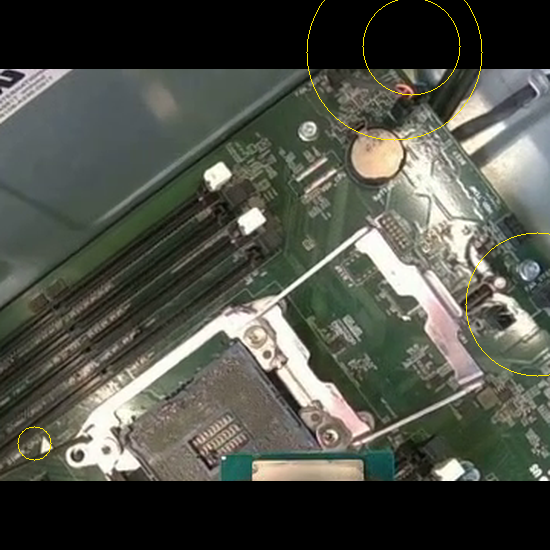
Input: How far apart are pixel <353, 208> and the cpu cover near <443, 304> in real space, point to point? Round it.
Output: 5 centimetres
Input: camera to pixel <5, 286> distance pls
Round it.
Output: 23 centimetres
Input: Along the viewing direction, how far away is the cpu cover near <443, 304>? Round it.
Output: 23 centimetres
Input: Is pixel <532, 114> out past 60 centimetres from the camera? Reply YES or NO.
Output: NO
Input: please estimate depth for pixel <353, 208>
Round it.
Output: 24 centimetres
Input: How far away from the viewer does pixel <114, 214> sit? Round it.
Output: 23 centimetres
